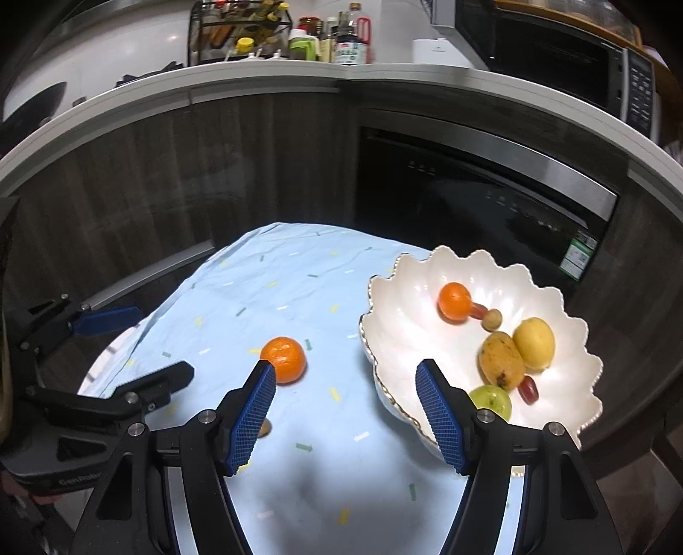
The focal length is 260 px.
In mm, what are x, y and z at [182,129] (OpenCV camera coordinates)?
(-304, -309, 350)

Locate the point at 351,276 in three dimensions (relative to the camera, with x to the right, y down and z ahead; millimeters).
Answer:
(8, -26, 375)

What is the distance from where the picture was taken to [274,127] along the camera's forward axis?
18.71 inches

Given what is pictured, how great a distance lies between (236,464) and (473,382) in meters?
0.250

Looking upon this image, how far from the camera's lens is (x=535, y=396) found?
0.684 ft

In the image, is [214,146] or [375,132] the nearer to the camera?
[214,146]

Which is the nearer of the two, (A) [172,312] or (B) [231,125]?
(A) [172,312]

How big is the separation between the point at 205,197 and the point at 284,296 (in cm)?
32.8

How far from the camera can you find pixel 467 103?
1.134 feet

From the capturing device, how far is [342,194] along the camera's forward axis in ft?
2.349

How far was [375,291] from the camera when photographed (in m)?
0.262

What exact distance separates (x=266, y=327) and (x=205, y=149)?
15.34 inches

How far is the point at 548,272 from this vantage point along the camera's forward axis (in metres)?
0.373

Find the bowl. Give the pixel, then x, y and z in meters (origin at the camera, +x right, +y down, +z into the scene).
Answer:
(405, 273), at (0.071, -0.024, 0.302)

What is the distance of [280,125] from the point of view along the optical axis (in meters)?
0.481

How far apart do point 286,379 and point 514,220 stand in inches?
17.71

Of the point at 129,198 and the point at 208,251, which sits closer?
the point at 129,198

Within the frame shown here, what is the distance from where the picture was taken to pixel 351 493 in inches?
6.65
